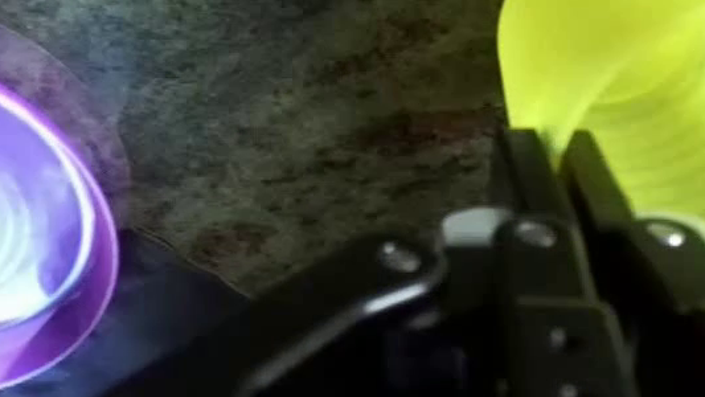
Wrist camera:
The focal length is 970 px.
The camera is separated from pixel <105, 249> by 425 mm.
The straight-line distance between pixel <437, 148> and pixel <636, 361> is 304 mm.
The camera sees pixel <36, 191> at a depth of 421 mm.
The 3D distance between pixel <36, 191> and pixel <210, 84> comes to 92 mm.
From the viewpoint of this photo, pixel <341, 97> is 408 mm away.
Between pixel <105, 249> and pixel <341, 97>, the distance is 122 mm.
